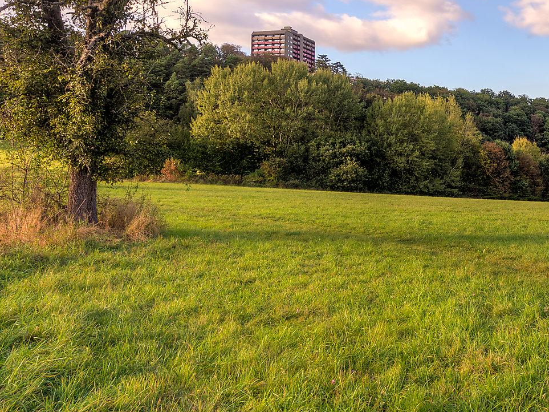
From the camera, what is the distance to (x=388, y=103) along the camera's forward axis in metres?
50.1

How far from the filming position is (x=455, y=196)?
48600mm

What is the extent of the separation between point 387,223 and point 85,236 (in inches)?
372

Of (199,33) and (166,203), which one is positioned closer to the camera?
(199,33)

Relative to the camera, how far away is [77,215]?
42.1 feet

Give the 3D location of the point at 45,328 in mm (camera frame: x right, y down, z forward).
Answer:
(-2462, 1282, 6350)

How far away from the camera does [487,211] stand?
21.1 meters

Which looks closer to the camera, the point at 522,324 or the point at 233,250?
the point at 522,324

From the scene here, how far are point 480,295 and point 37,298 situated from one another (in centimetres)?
651

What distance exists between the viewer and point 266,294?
7764 mm

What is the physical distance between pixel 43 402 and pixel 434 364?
349 centimetres

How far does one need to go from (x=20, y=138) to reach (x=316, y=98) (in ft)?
125

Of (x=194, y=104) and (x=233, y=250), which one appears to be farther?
(x=194, y=104)

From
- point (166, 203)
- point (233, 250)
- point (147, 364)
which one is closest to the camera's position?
point (147, 364)

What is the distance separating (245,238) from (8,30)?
7.59 meters

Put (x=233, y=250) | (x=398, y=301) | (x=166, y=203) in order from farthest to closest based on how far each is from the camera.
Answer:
(x=166, y=203) > (x=233, y=250) > (x=398, y=301)

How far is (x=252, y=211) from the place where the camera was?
766 inches

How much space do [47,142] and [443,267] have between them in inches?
378

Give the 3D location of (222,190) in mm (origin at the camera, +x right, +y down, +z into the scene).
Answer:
(-2963, -1230, 30985)

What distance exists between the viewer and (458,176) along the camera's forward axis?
164 feet

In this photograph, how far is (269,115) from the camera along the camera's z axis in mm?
46745

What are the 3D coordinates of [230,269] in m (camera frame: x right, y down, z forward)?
(-0.69, 1.10, 9.46)

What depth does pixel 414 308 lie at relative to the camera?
6.71 meters
